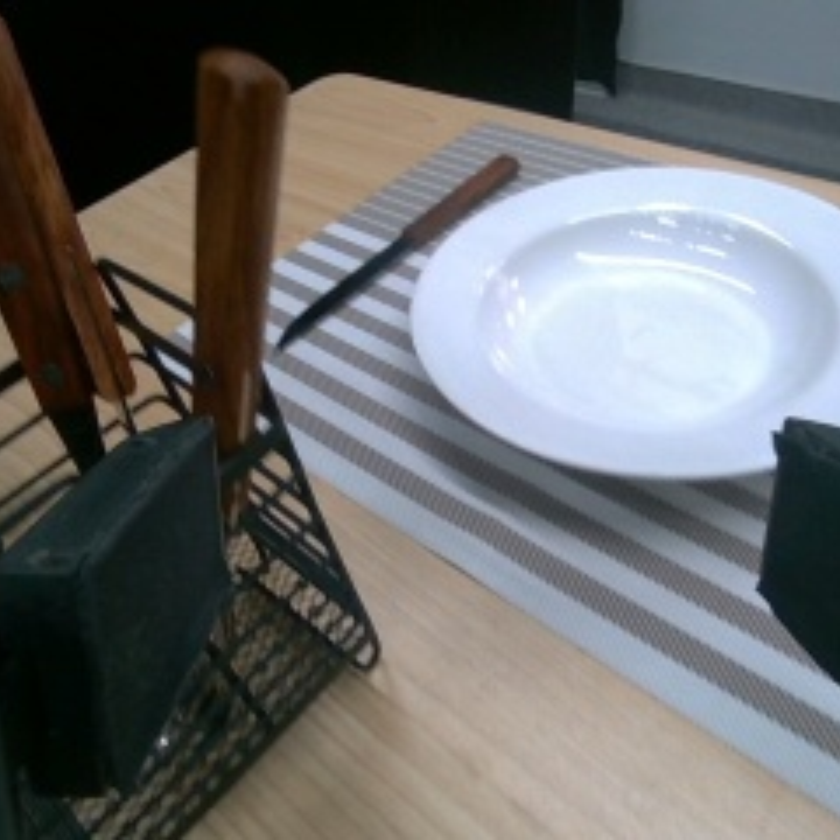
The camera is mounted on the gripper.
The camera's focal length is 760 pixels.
Need to know how long the wooden-handled utensil at (243,89) is before moving on.
Best guess, 7.9cm.

I'm wondering how far the knife at (495,173) is from the wooden-handled utensil at (243,89).
About 37.3cm apart.

Planning a pinch grasp: is the wooden-handled utensil at (243,89) narrower than the 3cm finger gap? Write 1 for yes and 0 for no.
1

